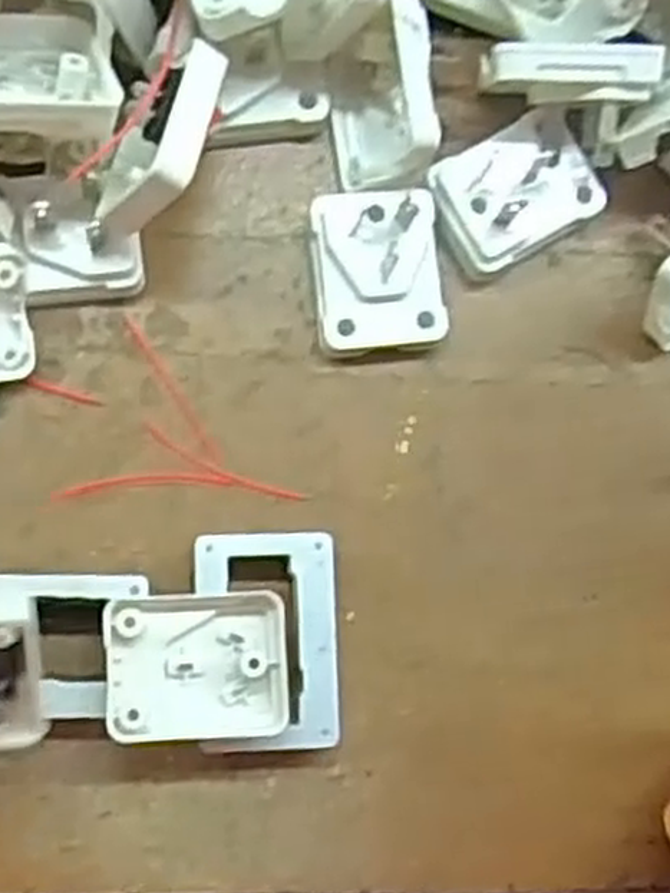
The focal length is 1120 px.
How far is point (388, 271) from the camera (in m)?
0.33
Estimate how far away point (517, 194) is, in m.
0.33
